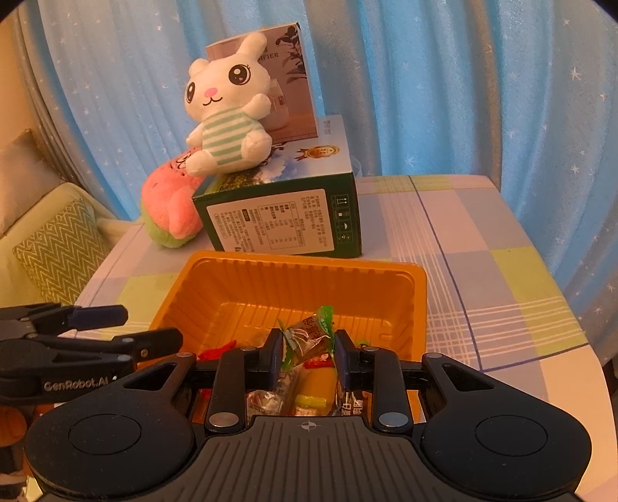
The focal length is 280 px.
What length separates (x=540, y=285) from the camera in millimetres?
290

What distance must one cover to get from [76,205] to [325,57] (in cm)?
112.7

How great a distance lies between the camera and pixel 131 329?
36.5 centimetres

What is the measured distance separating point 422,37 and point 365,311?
54.2 cm

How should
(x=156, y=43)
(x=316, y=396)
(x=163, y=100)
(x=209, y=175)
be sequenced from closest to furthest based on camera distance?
(x=316, y=396), (x=209, y=175), (x=156, y=43), (x=163, y=100)

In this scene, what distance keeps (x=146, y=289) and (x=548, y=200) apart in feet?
2.808

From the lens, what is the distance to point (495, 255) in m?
0.343

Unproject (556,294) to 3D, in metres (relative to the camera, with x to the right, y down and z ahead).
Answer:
(0.324, 0.036, 0.274)

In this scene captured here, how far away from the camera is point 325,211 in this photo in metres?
0.341

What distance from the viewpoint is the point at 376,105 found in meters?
0.496

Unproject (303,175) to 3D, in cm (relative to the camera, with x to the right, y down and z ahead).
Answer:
(-0.6, -10.3, 31.8)

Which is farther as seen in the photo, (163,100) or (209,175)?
(163,100)

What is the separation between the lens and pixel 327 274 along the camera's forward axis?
294 millimetres

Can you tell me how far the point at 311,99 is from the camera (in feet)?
1.212

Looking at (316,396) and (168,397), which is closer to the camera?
(168,397)

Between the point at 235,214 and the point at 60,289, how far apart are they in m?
1.020

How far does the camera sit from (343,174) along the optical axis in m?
0.308

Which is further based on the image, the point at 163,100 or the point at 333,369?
the point at 163,100

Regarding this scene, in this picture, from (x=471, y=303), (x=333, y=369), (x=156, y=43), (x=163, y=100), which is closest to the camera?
(x=333, y=369)

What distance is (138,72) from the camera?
592 mm

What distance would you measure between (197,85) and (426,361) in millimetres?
373

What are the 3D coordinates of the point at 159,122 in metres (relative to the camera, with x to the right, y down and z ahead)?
(-0.447, -0.434, 0.710)

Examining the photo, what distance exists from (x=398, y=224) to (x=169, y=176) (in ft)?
1.248
